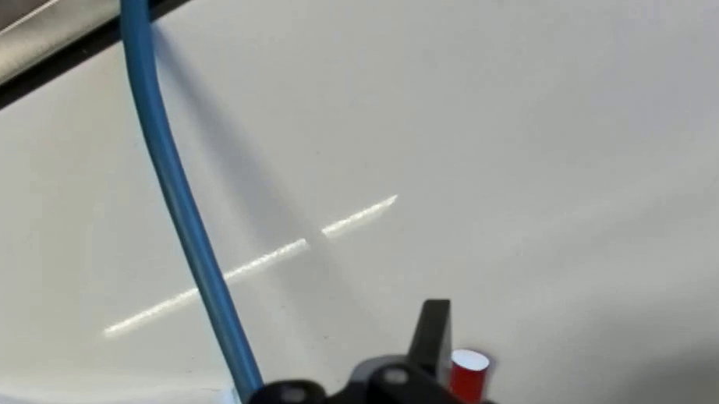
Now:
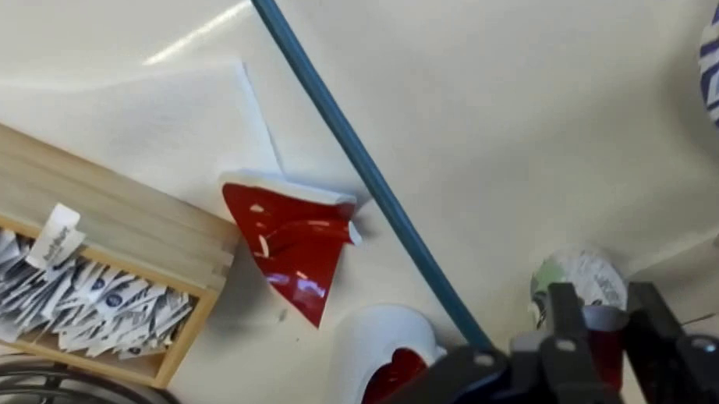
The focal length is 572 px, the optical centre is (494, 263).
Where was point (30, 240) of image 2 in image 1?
out of view
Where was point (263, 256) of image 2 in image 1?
out of view
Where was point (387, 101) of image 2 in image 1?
out of view
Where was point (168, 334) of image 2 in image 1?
out of view
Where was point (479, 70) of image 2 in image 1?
out of view
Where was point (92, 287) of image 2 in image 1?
out of view
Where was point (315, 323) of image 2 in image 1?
out of view
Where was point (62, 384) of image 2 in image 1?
out of view
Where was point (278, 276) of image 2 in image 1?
out of view
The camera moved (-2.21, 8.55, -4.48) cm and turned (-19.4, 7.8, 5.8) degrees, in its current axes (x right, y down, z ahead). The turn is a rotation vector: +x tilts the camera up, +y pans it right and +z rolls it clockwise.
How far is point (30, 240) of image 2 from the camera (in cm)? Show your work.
Match in image 1: out of view, so can't triangulate
Estimated depth ≈ 27.1 cm
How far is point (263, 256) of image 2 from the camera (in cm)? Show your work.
Match in image 1: out of view, so can't triangulate
Estimated depth ≈ 33.6 cm
